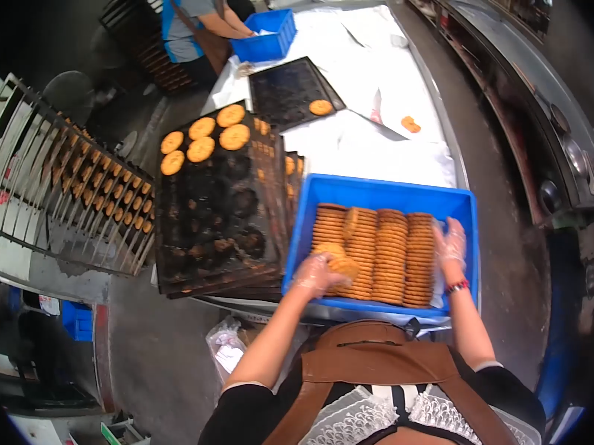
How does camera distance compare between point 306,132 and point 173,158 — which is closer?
point 173,158

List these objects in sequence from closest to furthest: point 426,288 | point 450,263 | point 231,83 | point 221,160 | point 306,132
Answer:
point 450,263, point 426,288, point 221,160, point 306,132, point 231,83

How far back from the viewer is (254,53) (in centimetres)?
119.1

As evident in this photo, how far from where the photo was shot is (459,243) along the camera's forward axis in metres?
0.47

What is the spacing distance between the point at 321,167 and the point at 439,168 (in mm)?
492

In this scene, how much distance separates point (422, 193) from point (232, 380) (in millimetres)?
673

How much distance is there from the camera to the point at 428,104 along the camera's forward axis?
880mm

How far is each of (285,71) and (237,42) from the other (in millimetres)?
426

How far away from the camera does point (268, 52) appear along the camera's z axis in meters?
1.17

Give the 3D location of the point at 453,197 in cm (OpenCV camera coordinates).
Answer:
(47.0, -6.9, 56.7)

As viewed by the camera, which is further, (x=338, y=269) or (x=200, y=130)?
(x=200, y=130)

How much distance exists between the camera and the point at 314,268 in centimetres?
49.8

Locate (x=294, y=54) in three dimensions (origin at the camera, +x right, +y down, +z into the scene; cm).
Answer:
(-1.6, -110.6, 121.2)

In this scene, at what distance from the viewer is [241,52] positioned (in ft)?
3.89

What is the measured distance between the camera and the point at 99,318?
5.429 feet

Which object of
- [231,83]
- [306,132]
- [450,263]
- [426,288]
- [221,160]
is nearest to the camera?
[450,263]

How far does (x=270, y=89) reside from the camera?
1.13 metres

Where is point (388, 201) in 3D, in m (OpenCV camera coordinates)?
(0.292, -0.064, 0.686)

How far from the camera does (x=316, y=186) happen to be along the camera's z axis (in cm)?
70.8

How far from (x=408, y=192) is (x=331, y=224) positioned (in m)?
0.26

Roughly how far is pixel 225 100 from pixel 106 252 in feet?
4.30

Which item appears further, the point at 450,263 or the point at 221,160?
the point at 221,160

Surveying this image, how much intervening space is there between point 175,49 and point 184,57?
9.1 centimetres
